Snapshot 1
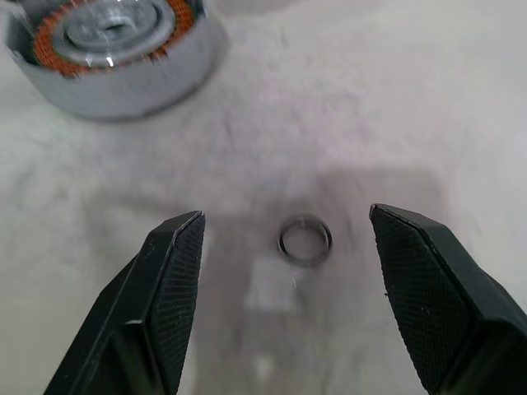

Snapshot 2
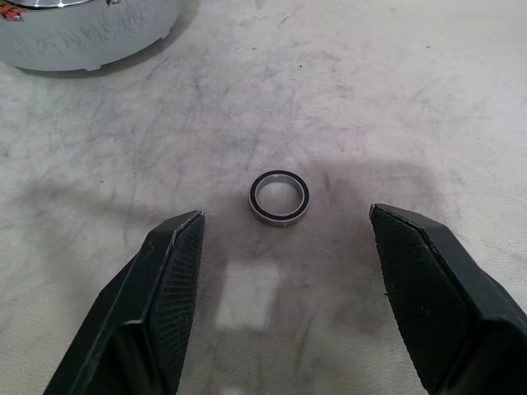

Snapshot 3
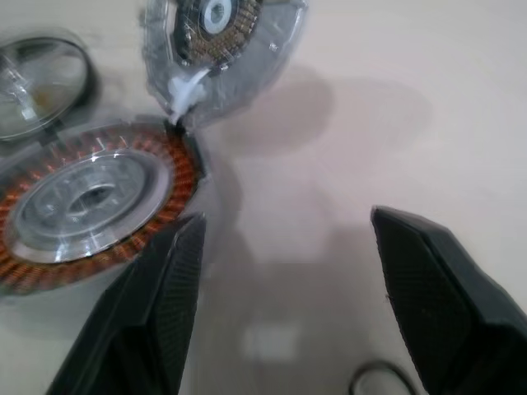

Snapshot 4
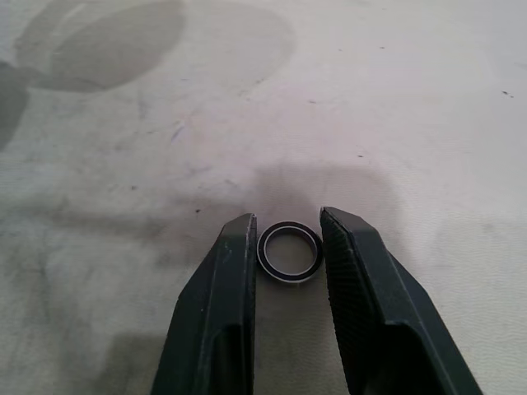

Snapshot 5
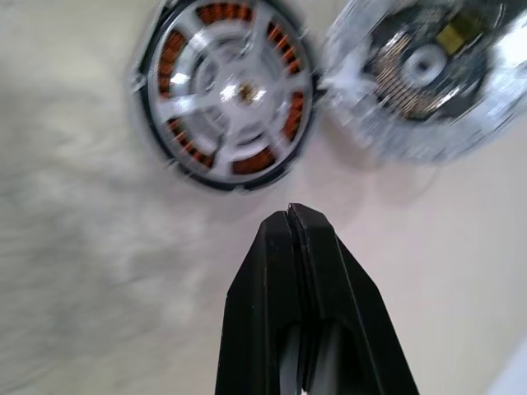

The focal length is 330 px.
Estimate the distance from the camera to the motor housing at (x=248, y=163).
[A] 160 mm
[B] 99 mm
A
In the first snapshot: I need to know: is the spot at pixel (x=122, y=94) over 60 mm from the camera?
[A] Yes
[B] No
A
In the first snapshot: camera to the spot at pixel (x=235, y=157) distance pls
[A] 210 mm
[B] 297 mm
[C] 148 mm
C
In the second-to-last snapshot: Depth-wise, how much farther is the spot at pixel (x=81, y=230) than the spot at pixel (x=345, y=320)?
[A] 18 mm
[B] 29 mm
B
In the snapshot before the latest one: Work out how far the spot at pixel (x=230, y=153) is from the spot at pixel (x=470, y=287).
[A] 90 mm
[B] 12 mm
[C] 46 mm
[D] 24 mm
A
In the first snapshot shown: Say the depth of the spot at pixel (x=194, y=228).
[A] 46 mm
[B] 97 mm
B
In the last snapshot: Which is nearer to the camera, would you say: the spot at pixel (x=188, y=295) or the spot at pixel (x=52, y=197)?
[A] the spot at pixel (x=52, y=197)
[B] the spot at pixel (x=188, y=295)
A
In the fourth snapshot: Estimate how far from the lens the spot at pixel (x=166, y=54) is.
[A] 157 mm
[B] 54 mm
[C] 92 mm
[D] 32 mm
A
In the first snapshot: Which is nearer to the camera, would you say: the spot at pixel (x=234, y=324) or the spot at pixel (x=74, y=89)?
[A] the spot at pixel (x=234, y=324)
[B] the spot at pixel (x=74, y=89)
A
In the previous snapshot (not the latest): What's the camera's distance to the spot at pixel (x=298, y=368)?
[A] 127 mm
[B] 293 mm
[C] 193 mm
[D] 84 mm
D
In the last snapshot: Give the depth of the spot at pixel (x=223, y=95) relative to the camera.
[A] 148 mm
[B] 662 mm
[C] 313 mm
A
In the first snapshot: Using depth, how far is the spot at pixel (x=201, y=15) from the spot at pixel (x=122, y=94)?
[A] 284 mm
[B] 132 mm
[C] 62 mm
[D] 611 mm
C
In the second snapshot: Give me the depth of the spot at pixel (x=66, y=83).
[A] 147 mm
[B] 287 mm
A
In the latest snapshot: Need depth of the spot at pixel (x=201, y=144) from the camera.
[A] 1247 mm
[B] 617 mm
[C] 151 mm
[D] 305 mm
C
